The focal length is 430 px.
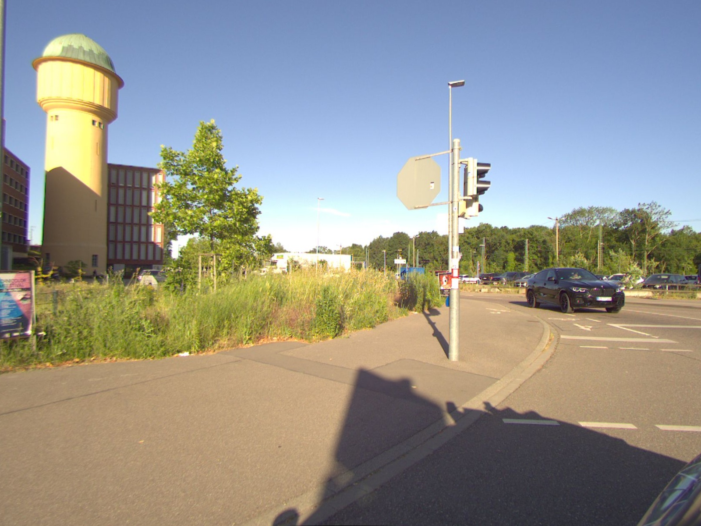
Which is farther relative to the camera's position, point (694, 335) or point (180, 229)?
point (180, 229)

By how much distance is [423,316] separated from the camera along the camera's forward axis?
1194 centimetres

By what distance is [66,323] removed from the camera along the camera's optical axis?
6479 mm

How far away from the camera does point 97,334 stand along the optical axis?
247 inches

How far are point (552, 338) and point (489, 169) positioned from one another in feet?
13.5

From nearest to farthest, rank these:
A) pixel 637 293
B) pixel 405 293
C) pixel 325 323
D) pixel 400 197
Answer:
pixel 400 197, pixel 325 323, pixel 405 293, pixel 637 293

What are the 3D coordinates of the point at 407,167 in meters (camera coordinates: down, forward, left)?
(-1.63, 7.69, -1.01)

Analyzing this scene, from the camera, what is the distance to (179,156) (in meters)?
15.1

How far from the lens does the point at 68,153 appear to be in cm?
6576

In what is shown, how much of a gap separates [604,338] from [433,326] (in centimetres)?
349

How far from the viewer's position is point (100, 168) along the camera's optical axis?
69515 mm

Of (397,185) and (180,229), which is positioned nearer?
(397,185)

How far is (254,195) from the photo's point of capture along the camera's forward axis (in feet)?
50.6

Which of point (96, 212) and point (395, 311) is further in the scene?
point (96, 212)

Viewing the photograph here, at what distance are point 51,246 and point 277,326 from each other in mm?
72044

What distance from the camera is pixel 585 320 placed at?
42.6 feet

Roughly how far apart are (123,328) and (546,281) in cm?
1625

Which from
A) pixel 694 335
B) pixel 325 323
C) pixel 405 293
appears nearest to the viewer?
pixel 325 323

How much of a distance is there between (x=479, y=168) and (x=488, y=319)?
558 cm

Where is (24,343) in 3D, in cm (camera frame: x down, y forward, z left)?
(106, 585, 444)

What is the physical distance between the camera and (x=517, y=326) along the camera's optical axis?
10065 millimetres

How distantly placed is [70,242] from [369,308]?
70.4 meters

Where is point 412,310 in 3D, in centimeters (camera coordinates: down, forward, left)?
(136, 1306, -186)
